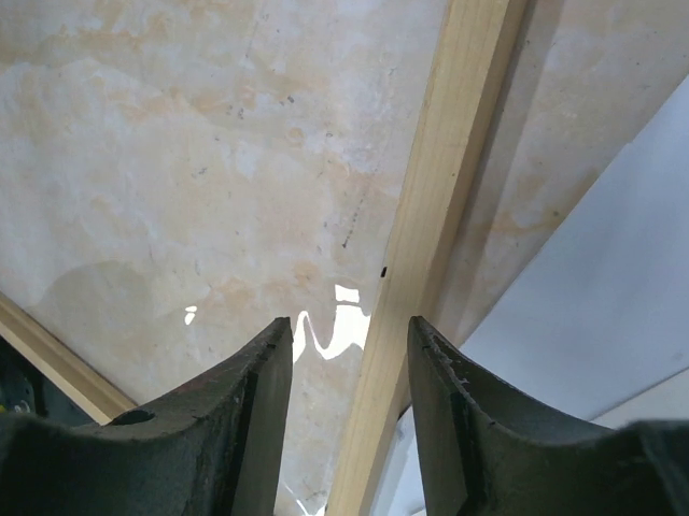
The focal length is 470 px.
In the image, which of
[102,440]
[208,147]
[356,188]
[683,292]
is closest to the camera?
[102,440]

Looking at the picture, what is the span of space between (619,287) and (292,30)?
0.466 feet

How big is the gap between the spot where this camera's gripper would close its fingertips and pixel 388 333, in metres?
0.021

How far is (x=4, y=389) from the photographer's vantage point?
0.443 meters

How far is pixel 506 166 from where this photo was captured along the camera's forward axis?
14.3 centimetres

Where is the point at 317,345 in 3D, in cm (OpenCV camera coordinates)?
(-1.2, 3.9, 21.0)

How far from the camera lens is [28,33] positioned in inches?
10.79

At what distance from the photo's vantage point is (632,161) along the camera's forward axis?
0.122m

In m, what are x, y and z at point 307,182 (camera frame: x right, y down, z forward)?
(-0.015, -0.030, 0.188)

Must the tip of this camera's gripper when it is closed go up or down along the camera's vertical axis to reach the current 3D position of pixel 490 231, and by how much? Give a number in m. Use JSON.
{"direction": "up", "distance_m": 0.030}

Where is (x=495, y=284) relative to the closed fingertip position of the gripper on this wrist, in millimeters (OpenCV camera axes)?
(49, -13, 5)

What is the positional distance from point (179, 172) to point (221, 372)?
0.521 ft

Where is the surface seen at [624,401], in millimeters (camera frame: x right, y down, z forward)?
(86, 44, 138)

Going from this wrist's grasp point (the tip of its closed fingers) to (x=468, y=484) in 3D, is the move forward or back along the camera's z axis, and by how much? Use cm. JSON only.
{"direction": "back", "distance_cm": 8.2}

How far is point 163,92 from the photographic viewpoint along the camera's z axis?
223 mm

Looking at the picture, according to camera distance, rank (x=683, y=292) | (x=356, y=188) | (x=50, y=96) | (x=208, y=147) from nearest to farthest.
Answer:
(x=683, y=292) → (x=356, y=188) → (x=208, y=147) → (x=50, y=96)

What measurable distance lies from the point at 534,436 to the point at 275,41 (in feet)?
0.552

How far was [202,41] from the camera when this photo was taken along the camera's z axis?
200mm

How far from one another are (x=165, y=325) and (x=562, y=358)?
0.218 meters

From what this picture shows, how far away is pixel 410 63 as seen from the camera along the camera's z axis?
0.495 feet

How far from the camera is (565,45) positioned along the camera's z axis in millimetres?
125

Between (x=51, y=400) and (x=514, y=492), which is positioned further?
(x=51, y=400)

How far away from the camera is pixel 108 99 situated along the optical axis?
248 mm

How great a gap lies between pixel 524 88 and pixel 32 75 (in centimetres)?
28.9

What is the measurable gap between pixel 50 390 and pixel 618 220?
44.5 cm

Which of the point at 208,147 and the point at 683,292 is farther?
the point at 208,147

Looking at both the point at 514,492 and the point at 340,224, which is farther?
the point at 340,224
